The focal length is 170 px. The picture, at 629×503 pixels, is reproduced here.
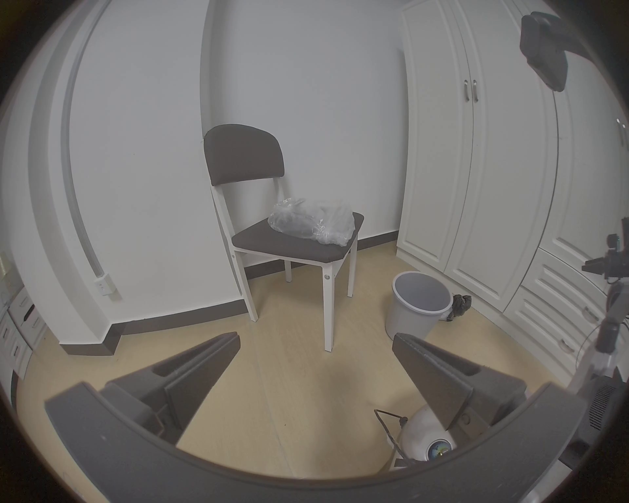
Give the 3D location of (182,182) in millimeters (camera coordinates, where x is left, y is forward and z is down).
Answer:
(447, 464, -237)

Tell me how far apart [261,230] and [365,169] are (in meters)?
0.843

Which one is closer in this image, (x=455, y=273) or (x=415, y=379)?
(x=415, y=379)

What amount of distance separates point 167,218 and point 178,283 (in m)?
0.280

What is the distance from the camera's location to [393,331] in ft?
1.952

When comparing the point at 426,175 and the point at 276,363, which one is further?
the point at 426,175

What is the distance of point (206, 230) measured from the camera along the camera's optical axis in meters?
0.559

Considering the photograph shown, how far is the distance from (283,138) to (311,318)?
90.9 centimetres

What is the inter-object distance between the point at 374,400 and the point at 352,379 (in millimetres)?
106

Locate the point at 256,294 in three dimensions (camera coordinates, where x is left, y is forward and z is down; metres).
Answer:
(0.322, 0.905, 0.237)

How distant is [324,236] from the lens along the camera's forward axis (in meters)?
0.390

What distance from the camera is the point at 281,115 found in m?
0.707

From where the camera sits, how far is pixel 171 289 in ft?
1.943

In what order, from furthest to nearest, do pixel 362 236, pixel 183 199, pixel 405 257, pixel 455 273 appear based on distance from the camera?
pixel 362 236 > pixel 405 257 > pixel 455 273 > pixel 183 199

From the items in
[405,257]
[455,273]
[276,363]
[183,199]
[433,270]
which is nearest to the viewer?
[183,199]

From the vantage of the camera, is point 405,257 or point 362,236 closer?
point 405,257

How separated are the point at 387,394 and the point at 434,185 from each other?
993mm

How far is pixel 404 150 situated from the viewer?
3.486ft

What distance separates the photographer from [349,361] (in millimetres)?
559

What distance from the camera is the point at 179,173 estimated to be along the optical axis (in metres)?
0.447

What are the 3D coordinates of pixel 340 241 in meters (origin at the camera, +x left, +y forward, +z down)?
(-0.059, 0.377, -0.023)

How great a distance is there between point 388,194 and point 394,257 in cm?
48.0

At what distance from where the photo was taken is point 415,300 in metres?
0.665
